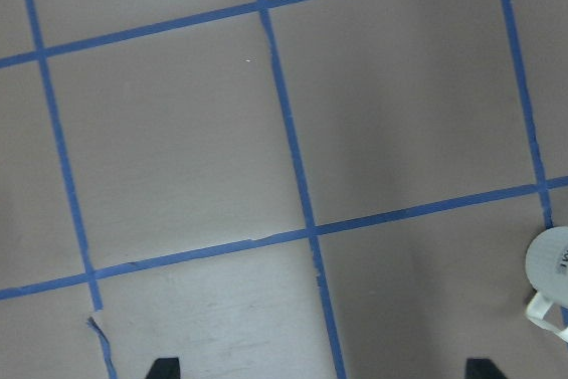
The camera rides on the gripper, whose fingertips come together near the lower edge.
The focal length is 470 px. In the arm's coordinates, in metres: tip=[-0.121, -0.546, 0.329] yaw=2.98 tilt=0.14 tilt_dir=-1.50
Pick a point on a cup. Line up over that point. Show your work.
Cup: at (563, 255)
Where the gripper would land: (308, 264)
Error right in the picture ≈ 0.224 m
Error up in the picture ≈ 0.011 m
Picture right, in the arm's axes = (cos(yaw), sin(yaw)) = (cos(2.98), sin(2.98)) = (-0.987, 0.161)
Picture up, in the arm's axes = (-sin(yaw), cos(yaw)) = (-0.161, -0.987)
Move = error right * picture right + error up * picture up = 0.224 * (-0.987, 0.161) + 0.011 * (-0.161, -0.987) = (-0.223, 0.025) m
Goal = tip + move = (-0.121, -0.546) + (-0.223, 0.025) = (-0.344, -0.521) m
Distance to move = sqrt((-0.223)^2 + 0.025^2) = 0.224 m
Lined up to begin with (within 0.02 m)? 0.224 >= 0.02, so no
